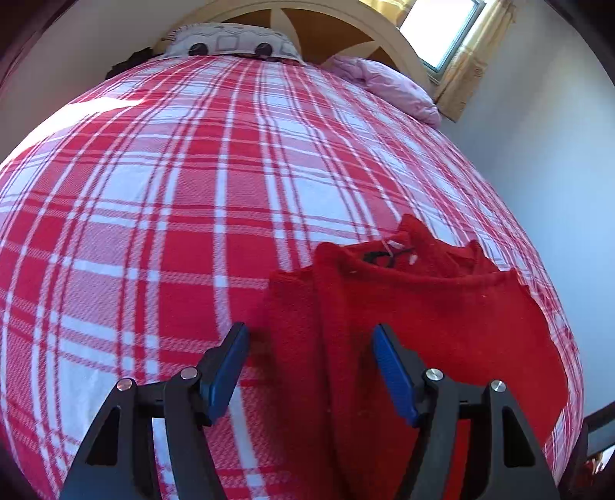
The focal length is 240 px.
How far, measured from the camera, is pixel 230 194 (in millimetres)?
170

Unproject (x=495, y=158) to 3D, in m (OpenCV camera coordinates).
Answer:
(1.605, -0.921, 1.417)

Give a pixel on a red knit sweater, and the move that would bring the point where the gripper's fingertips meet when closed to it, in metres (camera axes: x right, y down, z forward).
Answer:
[423,319], offset (0.079, 0.003, 0.018)

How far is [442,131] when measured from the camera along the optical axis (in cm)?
148.5

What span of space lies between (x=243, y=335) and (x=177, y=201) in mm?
114

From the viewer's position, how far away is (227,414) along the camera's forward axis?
9.3 centimetres

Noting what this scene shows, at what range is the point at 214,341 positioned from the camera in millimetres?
111

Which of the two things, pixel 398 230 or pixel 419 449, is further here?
pixel 398 230

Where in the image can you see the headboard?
(346, 23)

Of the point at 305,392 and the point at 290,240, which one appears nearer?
the point at 305,392

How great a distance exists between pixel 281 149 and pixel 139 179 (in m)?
0.147

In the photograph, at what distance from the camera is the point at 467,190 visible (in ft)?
1.558

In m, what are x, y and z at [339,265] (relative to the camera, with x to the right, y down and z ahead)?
(0.017, 0.000, 0.137)

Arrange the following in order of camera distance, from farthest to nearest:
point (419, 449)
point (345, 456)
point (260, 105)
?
point (260, 105), point (345, 456), point (419, 449)

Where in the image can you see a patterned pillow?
[230,39]

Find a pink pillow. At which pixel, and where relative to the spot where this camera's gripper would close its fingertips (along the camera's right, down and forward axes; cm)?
[388,80], offset (36.4, -88.3, 66.8)

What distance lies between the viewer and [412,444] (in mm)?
96

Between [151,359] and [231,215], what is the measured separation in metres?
0.109

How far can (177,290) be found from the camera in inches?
4.65

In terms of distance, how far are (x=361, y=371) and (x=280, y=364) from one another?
4.3 cm

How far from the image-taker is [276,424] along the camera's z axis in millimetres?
98
